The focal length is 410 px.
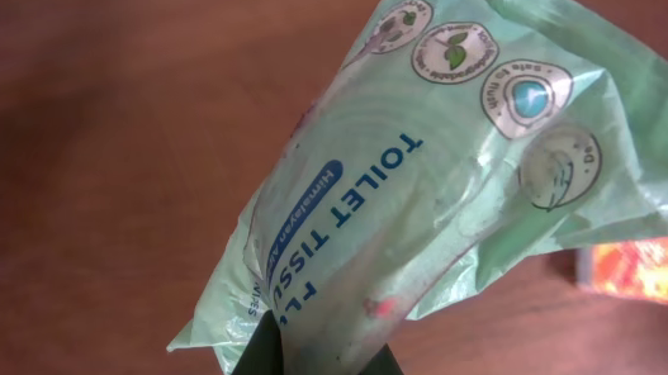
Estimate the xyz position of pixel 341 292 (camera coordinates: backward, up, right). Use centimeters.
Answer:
(-6.8, -1.7, 0.1)

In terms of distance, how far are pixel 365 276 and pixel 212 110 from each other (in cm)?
28.5

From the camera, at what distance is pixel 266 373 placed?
0.217 ft

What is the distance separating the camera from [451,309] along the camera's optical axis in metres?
0.30

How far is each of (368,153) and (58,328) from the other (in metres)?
0.32

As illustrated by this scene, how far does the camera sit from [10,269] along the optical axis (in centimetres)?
30.1

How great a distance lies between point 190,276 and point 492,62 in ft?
0.91

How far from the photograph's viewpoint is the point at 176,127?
32.0 cm

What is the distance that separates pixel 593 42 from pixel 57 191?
13.88 inches

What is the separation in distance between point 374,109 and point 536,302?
27.9 cm

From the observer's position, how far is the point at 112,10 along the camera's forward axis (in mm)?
336

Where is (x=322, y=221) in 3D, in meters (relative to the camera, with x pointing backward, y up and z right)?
(-0.072, -0.006, -0.002)

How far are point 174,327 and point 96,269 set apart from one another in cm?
7.4

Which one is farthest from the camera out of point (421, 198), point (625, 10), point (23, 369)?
point (625, 10)

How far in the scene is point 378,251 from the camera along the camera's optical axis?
2.62 inches

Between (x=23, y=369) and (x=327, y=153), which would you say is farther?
(x=23, y=369)

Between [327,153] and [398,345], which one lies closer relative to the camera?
[327,153]

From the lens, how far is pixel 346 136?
75 mm

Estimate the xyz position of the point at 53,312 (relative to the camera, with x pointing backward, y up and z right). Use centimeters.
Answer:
(-29.6, -9.2, -20.7)

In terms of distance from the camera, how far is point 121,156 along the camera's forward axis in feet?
1.04

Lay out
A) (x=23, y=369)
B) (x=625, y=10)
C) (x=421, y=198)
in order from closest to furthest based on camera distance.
(x=421, y=198), (x=23, y=369), (x=625, y=10)

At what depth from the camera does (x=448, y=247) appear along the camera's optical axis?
67mm

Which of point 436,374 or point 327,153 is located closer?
point 327,153
